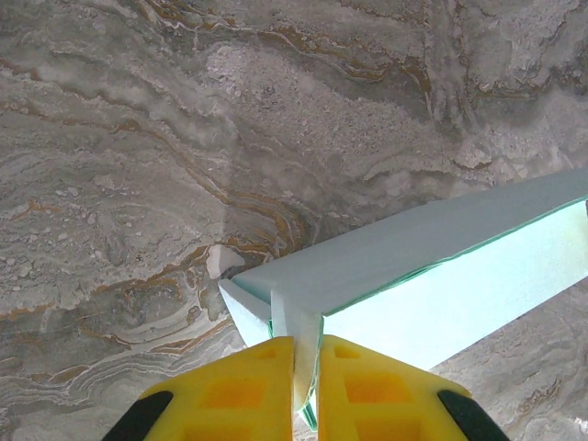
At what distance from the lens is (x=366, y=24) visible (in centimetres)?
26.0

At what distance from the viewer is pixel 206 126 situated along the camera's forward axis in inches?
8.42

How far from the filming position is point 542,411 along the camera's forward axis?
282mm

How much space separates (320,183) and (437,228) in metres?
0.090

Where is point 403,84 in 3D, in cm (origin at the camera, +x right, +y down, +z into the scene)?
(7.8, -10.1, 26.7)

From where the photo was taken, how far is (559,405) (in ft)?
0.947

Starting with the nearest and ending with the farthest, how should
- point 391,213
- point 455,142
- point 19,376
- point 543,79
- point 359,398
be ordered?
point 359,398 → point 19,376 → point 391,213 → point 455,142 → point 543,79

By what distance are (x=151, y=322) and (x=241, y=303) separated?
66 mm

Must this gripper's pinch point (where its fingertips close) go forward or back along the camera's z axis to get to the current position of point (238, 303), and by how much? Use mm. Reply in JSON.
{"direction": "forward", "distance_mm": 71}

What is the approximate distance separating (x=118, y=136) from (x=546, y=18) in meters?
0.380

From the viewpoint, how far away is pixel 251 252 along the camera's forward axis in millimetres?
216

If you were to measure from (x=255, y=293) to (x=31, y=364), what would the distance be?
0.117 metres

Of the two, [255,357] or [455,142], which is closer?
[255,357]

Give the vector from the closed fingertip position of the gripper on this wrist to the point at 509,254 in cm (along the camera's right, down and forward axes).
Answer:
(8.2, -2.2, 4.8)

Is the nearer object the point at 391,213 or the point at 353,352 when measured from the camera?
the point at 353,352

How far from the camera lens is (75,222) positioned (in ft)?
0.610

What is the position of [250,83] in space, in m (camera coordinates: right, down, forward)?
(-0.030, -0.087, 0.226)

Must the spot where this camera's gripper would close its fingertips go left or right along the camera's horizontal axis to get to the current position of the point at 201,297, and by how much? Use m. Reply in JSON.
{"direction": "left", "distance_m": 0.056}

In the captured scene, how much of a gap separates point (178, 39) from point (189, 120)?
50mm

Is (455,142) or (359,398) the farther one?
(455,142)

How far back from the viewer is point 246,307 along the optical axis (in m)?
0.153

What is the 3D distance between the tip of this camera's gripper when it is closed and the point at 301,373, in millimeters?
7

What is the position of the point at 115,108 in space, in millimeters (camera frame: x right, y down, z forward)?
(-101, -62, 197)

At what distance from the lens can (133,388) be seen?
18.8 centimetres

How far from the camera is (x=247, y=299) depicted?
0.161 meters

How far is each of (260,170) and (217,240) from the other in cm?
5.0

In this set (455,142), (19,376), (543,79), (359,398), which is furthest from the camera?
(543,79)
